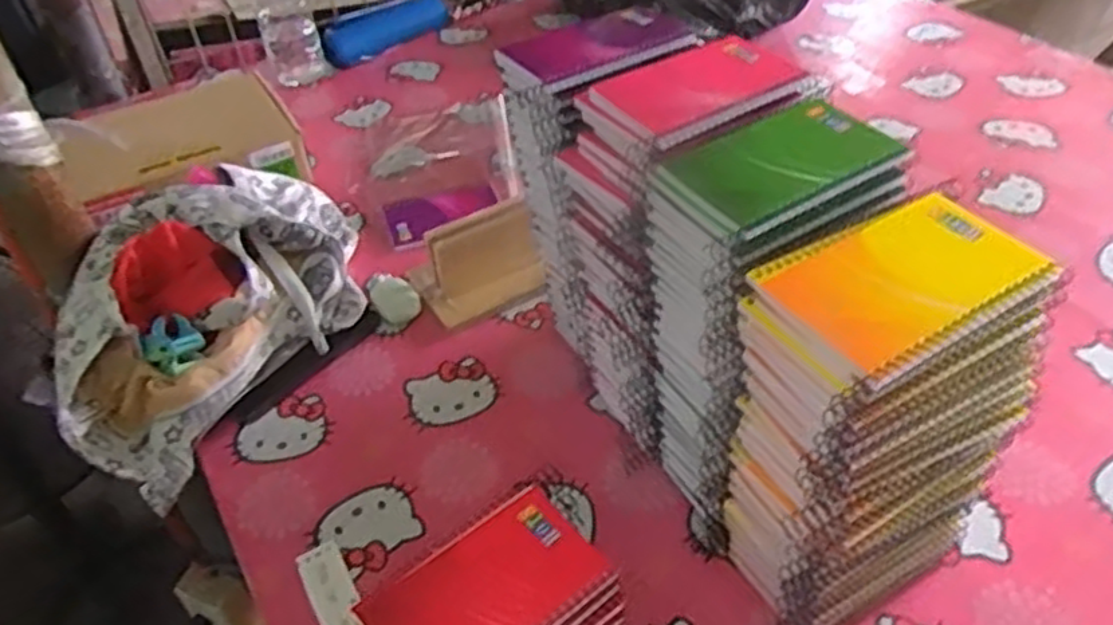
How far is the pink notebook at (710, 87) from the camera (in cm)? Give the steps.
Edge pixels: (596, 132), (793, 61)
Actual size ≈ 14.3 cm
Apparent size = √((793 − 596)² + (132 − 61)²) = 209 px
Focal length ≈ 850 px
Distance = focal length × actual size / apparent size = 850 × 14.3 / 209 = 58.2 cm
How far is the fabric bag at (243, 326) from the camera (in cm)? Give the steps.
Edge pixels: (315, 185), (63, 440)
Actual size ≈ 33.3 cm
Apparent size = √((315 − 63)² + (440 − 185)²) = 359 px
Distance = focal length × actual size / apparent size = 850 × 33.3 / 359 = 78.8 cm
